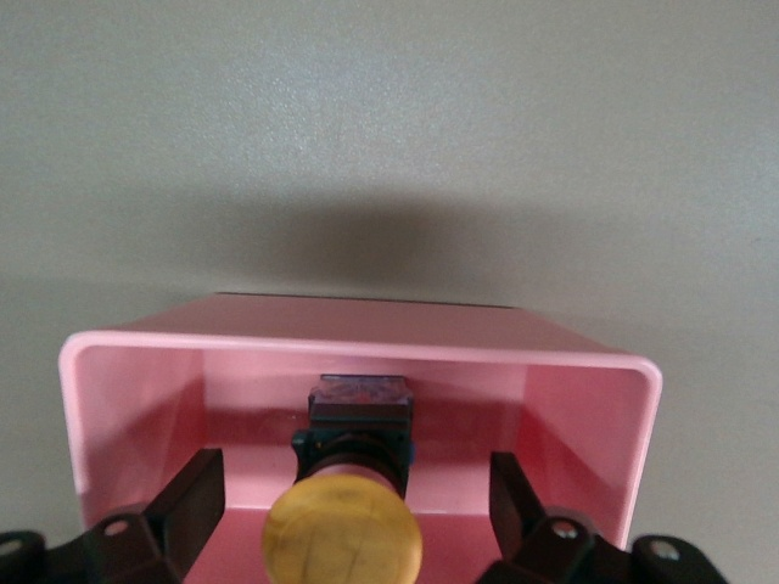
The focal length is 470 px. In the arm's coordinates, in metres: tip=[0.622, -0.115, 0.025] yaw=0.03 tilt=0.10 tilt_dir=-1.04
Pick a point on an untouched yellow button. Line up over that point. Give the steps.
Untouched yellow button: pixel (343, 534)
Where the gripper would land: (361, 426)
Gap right in the picture ≈ -0.004 m
Gap up in the picture ≈ 0.015 m (measured parallel to the ground, though from here the point appears below the landing spot)
Picture right, in the arm's axes = (cos(yaw), sin(yaw)) = (cos(0.03), sin(0.03)) = (1.000, 0.030)
Picture up, in the arm's axes = (-sin(yaw), cos(yaw)) = (-0.030, 1.000)
Move = gap right * picture right + gap up * picture up = -0.004 * (1.000, 0.030) + 0.015 * (-0.030, 1.000) = (-0.004, 0.015) m
Goal = tip + move = (0.622, -0.115) + (-0.004, 0.015) = (0.618, -0.100) m
Length of the move = sqrt((-0.004)^2 + 0.015^2) = 0.016 m
Lined up before moving (within 0.02 m)? 0.016 < 0.02, so yes
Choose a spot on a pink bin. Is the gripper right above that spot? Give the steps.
Pink bin: pixel (595, 414)
Where the gripper would land: (361, 426)
Gap right in the picture ≈ 0.072 m
Gap up in the picture ≈ 0.027 m
Picture right, in the arm's axes = (cos(yaw), sin(yaw)) = (cos(0.03), sin(0.03)) = (1.000, 0.030)
Picture up, in the arm's axes = (-sin(yaw), cos(yaw)) = (-0.030, 1.000)
Move = gap right * picture right + gap up * picture up = 0.072 * (1.000, 0.030) + 0.027 * (-0.030, 1.000) = (0.071, 0.029) m
Goal = tip + move = (0.622, -0.115) + (0.071, 0.029) = (0.693, -0.086) m
Length of the move = sqrt(0.071^2 + 0.029^2) = 0.077 m
Lined up (within 0.02 m)? 0.077 >= 0.02, so no
